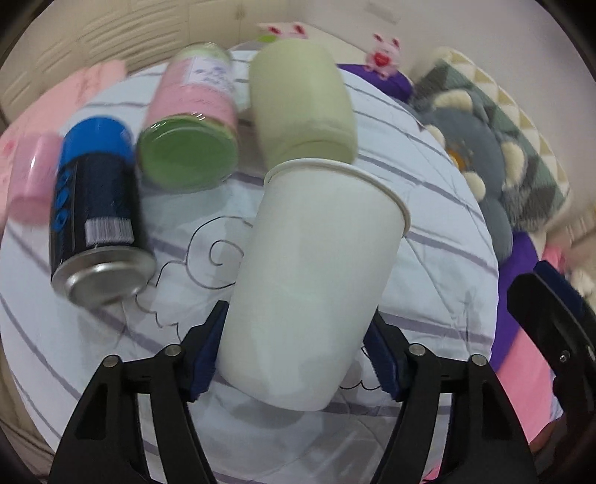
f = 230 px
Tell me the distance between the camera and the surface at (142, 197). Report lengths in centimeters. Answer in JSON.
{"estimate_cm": 13.5}
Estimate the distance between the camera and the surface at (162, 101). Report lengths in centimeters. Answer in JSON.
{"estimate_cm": 9.8}
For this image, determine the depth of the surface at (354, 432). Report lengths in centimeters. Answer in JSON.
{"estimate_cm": 9.8}
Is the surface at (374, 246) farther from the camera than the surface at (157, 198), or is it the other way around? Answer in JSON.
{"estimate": "surface at (157, 198)"}
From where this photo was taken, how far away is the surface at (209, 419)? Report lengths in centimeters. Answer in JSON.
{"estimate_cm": 9.2}
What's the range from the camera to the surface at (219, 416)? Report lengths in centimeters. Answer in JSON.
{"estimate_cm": 9.4}
